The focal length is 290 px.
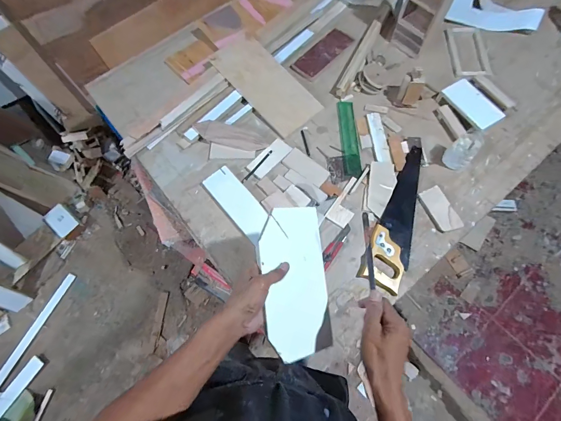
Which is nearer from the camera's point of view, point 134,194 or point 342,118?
point 342,118

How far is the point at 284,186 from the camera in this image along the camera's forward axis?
80.1cm

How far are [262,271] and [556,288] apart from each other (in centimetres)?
143.9

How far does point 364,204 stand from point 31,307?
1.734 metres

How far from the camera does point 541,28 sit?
1009mm

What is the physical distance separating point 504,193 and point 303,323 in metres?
0.685

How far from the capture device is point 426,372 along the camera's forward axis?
117.3cm

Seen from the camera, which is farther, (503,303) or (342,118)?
(503,303)

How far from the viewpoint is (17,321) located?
1470mm

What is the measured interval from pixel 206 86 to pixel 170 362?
0.787 m

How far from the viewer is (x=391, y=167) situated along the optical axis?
80.6 centimetres

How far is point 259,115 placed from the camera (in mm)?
906

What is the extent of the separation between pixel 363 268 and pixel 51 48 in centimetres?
146.5

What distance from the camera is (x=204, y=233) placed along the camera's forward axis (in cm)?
78.5

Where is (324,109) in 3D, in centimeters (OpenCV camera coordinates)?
(13.8, -31.7, 91.9)

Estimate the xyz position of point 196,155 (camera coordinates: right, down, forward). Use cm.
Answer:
(-24.8, -16.1, 86.1)

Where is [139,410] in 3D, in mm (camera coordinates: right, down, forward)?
(-170, 242, 355)

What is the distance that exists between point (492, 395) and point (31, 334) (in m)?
2.020

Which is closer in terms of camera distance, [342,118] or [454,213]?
[454,213]

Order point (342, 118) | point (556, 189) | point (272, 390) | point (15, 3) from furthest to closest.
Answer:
1. point (556, 189)
2. point (15, 3)
3. point (342, 118)
4. point (272, 390)

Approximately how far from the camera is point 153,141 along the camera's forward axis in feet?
2.859

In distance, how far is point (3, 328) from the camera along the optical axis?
144.4 cm

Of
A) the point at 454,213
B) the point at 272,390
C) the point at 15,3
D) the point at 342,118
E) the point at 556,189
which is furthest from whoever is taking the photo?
the point at 556,189
